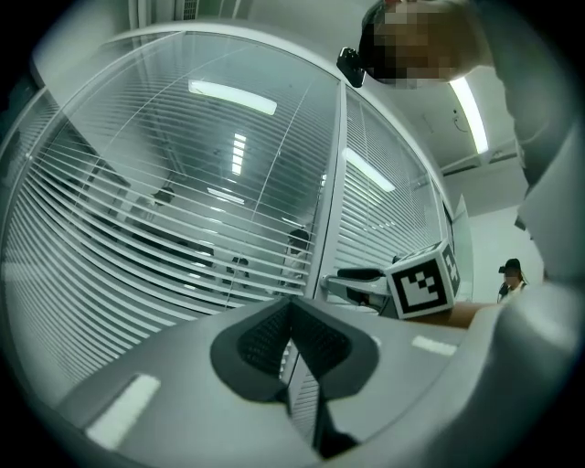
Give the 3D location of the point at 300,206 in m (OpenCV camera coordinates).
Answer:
(0.017, -0.065, 0.325)

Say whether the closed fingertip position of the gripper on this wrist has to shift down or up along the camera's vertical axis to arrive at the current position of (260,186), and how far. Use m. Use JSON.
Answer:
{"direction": "up", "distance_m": 0.158}

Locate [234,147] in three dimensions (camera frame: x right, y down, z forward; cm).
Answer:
(-13.8, -20.1, 27.9)

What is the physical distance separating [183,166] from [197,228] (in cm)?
14.1

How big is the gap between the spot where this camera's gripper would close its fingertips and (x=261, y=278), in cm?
17.3

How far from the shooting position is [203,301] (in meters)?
0.209

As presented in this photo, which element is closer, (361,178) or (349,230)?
(349,230)

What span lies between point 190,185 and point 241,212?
0.120 meters

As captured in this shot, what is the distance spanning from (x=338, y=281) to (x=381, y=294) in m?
0.079

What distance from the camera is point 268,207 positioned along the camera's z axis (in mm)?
292

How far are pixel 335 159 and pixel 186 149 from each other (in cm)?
39.2

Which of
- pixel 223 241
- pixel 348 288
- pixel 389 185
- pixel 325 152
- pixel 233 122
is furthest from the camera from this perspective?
pixel 389 185

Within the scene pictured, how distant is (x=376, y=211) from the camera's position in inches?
17.96

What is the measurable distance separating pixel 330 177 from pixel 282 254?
24.9 centimetres

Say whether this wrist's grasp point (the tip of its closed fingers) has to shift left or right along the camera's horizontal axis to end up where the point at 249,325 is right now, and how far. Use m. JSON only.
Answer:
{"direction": "left", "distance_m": 0.031}

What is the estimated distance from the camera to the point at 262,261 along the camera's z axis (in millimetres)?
263

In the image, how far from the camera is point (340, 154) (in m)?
0.378

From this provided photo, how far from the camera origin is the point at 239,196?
0.269m

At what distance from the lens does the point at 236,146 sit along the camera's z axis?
0.281 m

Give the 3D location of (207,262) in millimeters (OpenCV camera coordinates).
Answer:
(-156, 54, 227)

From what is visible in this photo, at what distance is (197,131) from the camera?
244mm

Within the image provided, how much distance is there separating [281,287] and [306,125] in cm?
48.1

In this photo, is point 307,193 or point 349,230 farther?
point 349,230

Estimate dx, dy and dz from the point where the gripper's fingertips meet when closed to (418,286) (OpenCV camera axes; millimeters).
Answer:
(124, 3, 1)

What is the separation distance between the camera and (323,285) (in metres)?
0.271

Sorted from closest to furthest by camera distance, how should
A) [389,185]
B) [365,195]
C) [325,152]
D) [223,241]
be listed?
[223,241], [325,152], [365,195], [389,185]

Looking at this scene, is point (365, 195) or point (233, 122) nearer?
point (233, 122)
